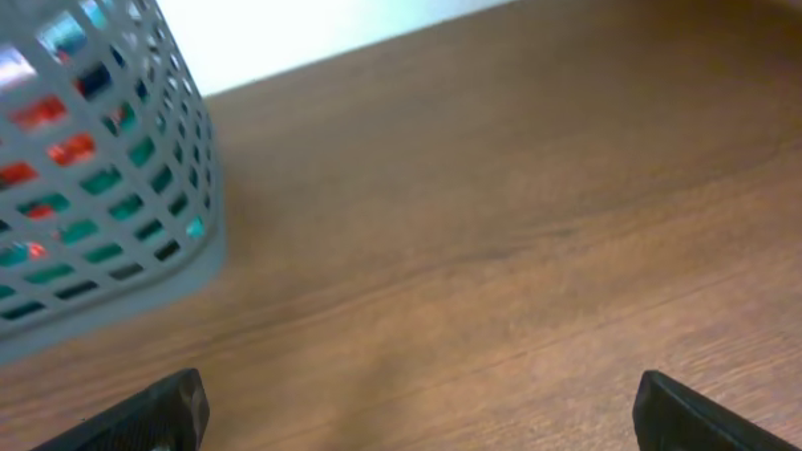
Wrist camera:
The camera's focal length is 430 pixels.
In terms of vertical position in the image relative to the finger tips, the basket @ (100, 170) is further up.
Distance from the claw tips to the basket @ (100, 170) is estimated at 25.4 cm.
